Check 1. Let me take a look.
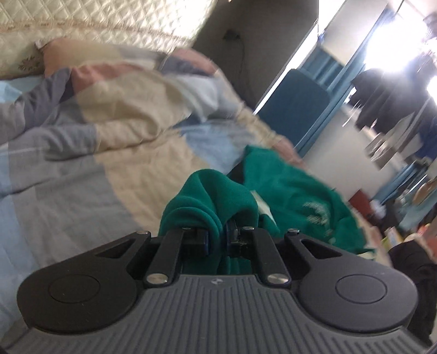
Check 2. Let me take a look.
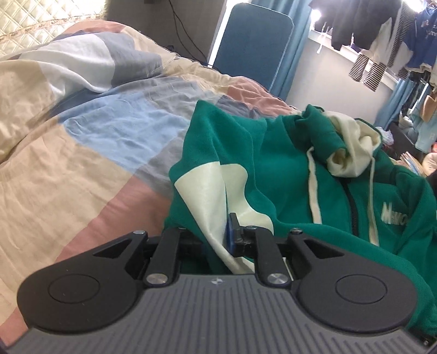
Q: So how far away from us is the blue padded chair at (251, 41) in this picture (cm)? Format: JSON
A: {"result_cm": 98.6}
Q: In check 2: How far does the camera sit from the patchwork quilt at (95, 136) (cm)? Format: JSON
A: {"result_cm": 27.8}
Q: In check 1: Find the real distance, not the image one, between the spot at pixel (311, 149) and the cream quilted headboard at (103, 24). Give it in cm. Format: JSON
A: {"result_cm": 228.6}
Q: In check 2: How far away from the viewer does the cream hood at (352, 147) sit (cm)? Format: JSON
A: {"result_cm": 28.7}
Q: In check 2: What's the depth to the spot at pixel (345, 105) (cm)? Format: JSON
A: {"result_cm": 183.0}
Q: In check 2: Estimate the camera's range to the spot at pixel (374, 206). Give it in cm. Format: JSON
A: {"result_cm": 27.1}
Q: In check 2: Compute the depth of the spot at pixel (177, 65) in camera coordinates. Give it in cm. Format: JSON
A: {"result_cm": 54.8}
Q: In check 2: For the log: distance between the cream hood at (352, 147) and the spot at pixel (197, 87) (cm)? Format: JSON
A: {"result_cm": 38.5}
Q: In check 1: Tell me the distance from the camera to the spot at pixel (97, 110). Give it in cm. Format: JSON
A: {"result_cm": 39.7}
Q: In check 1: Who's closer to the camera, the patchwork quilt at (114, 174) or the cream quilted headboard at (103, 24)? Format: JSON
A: {"result": "patchwork quilt"}
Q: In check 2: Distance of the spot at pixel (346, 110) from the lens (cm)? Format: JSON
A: {"result_cm": 185.5}
